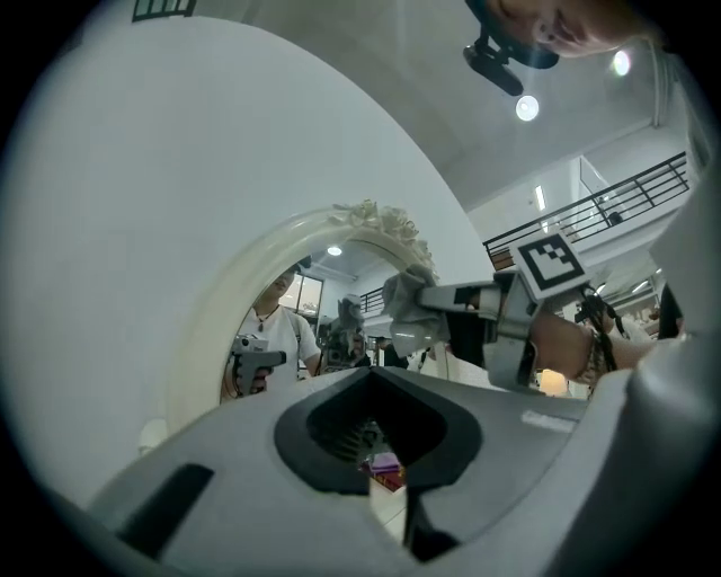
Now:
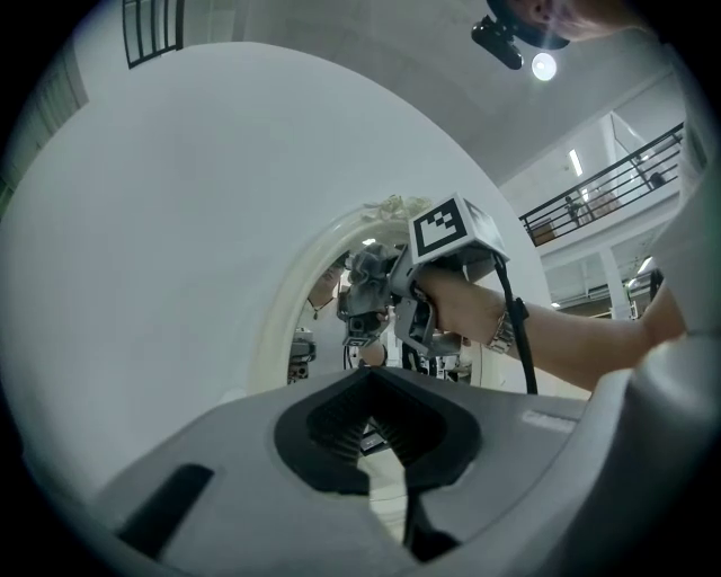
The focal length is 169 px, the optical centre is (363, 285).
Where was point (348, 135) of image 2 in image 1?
[328, 132]
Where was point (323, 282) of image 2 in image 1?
[274, 290]
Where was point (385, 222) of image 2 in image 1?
[355, 229]
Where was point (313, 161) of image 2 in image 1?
[283, 148]
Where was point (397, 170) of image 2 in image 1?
[374, 177]
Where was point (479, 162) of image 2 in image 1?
[449, 188]
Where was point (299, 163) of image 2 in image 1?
[265, 147]
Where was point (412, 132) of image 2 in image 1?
[394, 145]
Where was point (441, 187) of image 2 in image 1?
[416, 202]
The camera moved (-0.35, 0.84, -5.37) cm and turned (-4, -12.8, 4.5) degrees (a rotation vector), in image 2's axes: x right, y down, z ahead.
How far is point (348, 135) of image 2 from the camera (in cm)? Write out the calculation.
Same point in image 1: (328, 132)
Lens distortion: too large to triangulate
Depth: about 38.3 cm
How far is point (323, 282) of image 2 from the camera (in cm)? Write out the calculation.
Same point in image 1: (274, 290)
Lens distortion: too large to triangulate
Depth: about 28.6 cm
